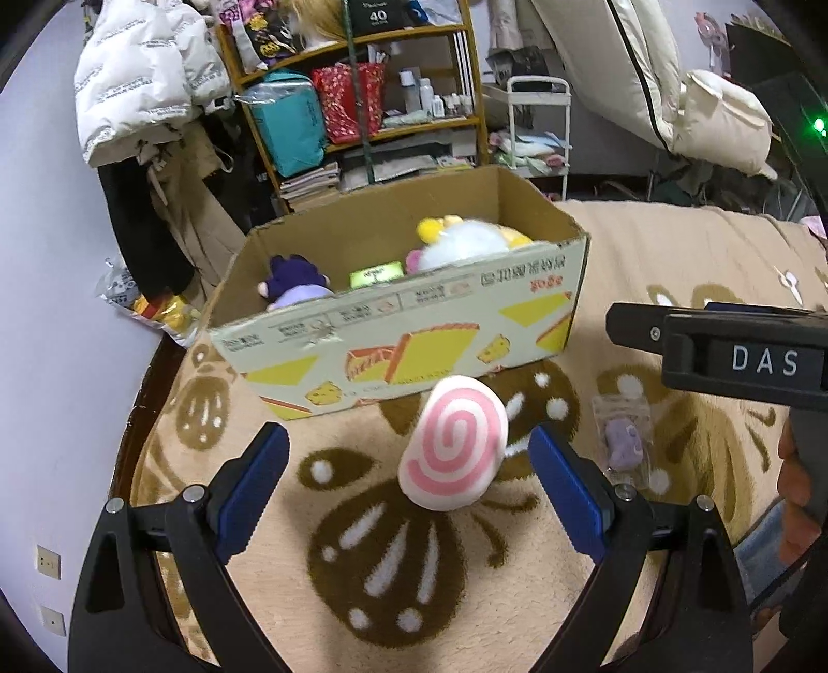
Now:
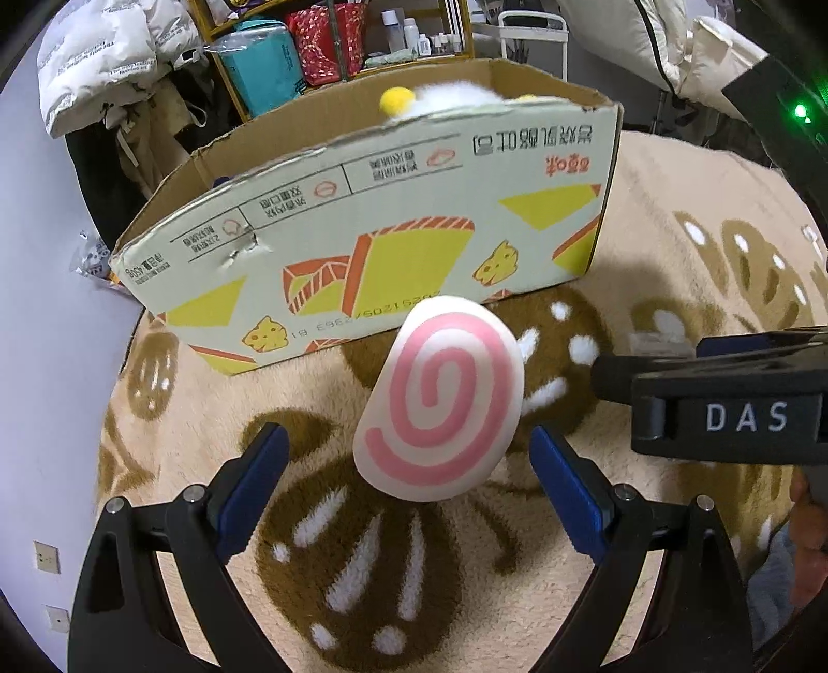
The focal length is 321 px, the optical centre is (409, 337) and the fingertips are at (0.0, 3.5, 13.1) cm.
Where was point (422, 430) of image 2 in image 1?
[443, 461]
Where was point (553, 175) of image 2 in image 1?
[536, 291]
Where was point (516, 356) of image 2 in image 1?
[503, 417]
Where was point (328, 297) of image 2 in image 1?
[376, 371]
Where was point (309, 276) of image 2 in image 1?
[365, 357]
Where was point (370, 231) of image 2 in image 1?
[410, 331]
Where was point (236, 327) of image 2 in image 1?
[303, 387]
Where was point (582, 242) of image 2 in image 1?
[559, 330]
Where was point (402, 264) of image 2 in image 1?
[429, 352]
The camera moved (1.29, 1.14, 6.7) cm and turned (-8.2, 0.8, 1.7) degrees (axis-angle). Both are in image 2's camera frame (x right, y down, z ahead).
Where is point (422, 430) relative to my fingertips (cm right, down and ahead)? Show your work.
Match in image 1: (443, 461)
Lens distortion: too large to triangulate
Depth by eye: about 10.3 cm
Right of the camera = (x - centre x) * depth / focal length = (422 - 409) * 10.3 / 321 = 0.4 cm
Down from the camera = (y - centre y) * depth / focal length = (430 - 337) * 10.3 / 321 = 3.0 cm
Offset = (right, down, depth) - fingertips = (0.4, 3.0, 10.3) - (0.0, 3.5, 13.1) = (0.4, -0.5, -2.8) cm
Between the fingers? maybe
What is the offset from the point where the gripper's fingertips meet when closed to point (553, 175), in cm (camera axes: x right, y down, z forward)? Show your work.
Match in image 1: (536, 291)
Lens distortion: too large to triangulate
Depth by eye: about 11.2 cm
Right of the camera: about 6.1 cm
Down from the camera: about -6.8 cm
Offset = (right, down, depth) - fingertips = (6.1, -6.8, 11.2) - (0.0, 3.5, 13.1) = (6.1, -10.3, -1.9) cm
Between the fingers? no
